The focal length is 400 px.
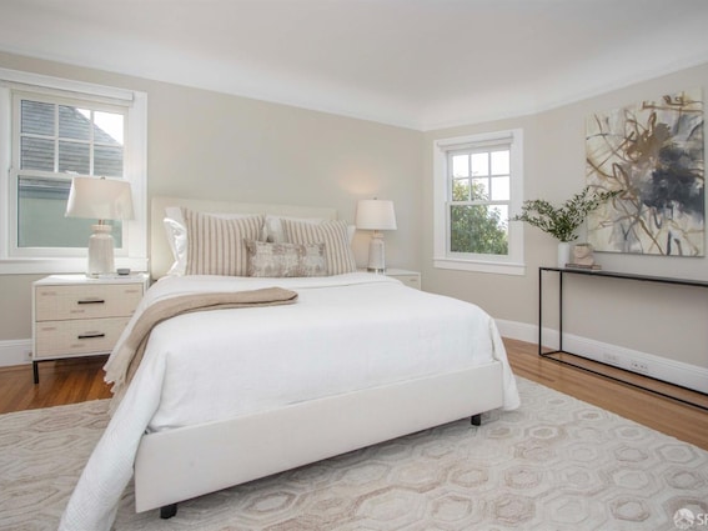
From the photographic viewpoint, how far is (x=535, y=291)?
3774 millimetres

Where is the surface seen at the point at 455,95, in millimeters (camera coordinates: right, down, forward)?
(1027, -1721, 4060)

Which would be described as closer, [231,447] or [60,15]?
[231,447]

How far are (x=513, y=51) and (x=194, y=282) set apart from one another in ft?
9.64

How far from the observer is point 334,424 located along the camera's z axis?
5.22 ft

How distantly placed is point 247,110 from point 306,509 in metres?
3.24

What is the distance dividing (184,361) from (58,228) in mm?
2497

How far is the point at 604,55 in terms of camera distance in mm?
3098

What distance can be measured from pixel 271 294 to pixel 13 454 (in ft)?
4.34

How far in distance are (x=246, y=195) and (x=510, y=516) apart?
3093mm

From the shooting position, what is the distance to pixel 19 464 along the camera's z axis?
1.72 metres

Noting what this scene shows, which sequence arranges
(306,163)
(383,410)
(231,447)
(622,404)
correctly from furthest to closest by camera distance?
(306,163) > (622,404) > (383,410) > (231,447)

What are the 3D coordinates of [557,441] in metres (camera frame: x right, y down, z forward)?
(0.99, 0.85, 1.94)

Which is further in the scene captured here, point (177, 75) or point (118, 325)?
point (177, 75)

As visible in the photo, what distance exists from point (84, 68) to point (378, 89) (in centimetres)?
245

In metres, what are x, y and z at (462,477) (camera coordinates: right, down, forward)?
(0.45, 0.87, 1.64)

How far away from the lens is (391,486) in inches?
62.2

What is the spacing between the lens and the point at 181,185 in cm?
339

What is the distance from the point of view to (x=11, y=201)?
293 cm

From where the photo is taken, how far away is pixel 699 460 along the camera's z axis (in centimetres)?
176

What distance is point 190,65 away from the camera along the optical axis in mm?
3354

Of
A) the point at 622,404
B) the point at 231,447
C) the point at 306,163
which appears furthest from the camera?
the point at 306,163

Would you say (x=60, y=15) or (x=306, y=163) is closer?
(x=60, y=15)
